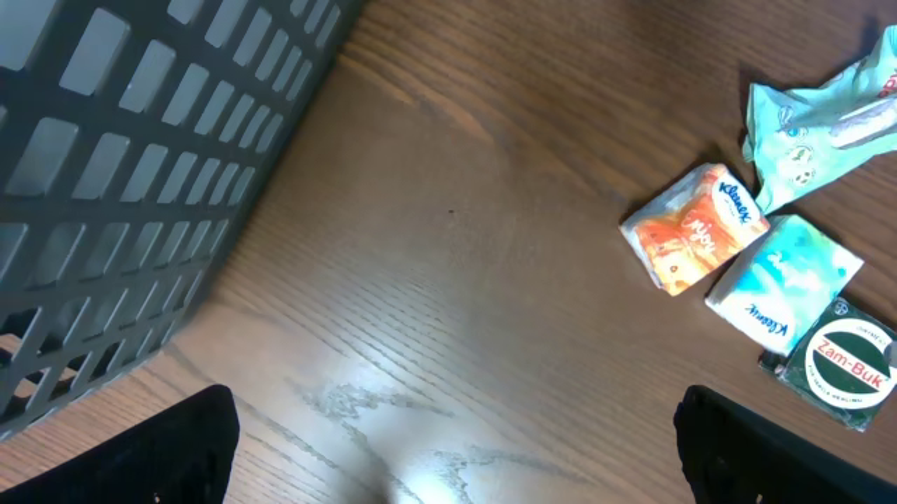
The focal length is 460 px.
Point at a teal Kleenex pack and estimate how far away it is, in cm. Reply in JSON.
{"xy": [774, 293], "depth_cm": 27.3}
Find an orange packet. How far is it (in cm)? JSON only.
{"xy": [698, 223], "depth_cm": 27.1}
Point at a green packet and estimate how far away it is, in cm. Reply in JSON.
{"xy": [836, 370], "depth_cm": 27.7}
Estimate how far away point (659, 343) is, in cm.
30.8
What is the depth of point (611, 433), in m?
0.31
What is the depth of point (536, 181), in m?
0.31
